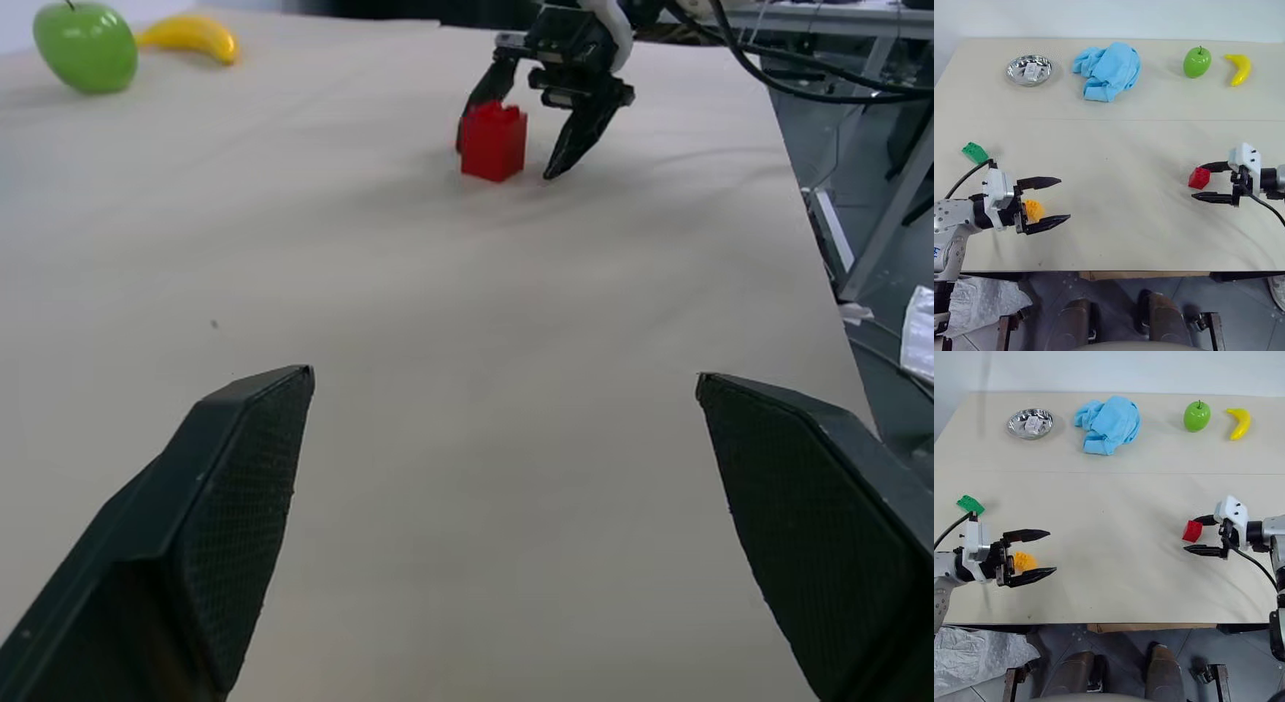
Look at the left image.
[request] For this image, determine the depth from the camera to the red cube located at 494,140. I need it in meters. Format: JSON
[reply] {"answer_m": 0.364}
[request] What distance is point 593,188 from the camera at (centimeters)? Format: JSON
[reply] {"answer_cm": 35.9}
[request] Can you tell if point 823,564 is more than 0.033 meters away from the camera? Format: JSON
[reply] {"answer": true}
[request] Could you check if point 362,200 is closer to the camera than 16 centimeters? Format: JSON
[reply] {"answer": false}
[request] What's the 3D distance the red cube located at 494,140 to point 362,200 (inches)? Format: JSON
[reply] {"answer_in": 3.6}
